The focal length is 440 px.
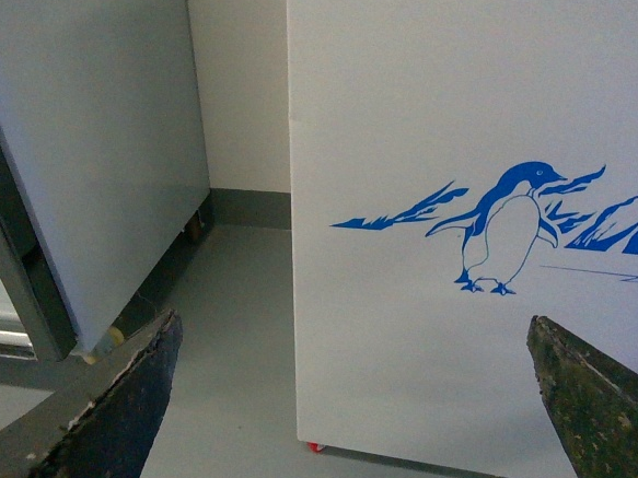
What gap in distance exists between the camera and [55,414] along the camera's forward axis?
0.216 feet

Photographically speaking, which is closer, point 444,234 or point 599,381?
point 599,381

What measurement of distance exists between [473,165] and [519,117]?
0.046 metres

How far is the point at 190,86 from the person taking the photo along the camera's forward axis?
103.3 cm

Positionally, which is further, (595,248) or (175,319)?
(595,248)

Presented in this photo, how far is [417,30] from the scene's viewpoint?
294 mm

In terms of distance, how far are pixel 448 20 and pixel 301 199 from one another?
0.176 metres

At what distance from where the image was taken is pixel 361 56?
1.014 ft

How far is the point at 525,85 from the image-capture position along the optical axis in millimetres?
303

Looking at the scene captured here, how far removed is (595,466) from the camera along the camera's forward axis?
0.261 ft

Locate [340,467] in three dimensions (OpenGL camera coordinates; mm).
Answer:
(30, -313, -595)

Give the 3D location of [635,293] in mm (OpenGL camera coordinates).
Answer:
(269, -47, -371)

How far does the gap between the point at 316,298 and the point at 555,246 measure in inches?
8.59

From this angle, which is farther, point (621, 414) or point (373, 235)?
point (373, 235)

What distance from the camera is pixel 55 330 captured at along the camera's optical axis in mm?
584

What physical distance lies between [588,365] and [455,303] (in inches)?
13.35

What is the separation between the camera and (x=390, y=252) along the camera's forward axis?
0.394 meters

